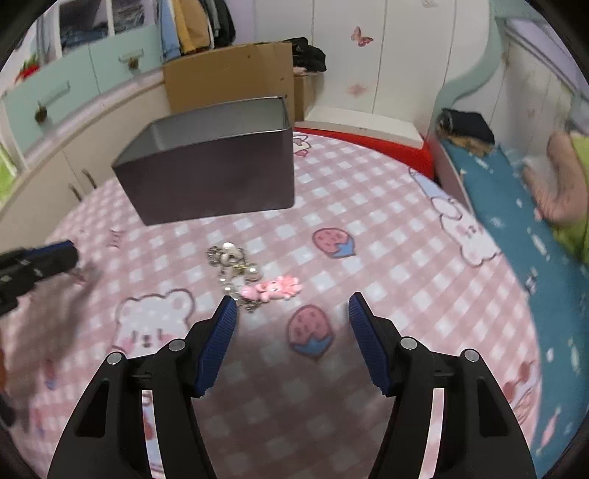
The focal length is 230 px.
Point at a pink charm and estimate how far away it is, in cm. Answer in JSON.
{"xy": [285, 286], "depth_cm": 13.6}
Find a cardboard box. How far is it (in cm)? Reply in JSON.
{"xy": [305, 85], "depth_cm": 94.7}
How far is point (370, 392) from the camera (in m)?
0.098
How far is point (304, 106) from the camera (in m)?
1.028
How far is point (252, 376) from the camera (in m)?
0.107
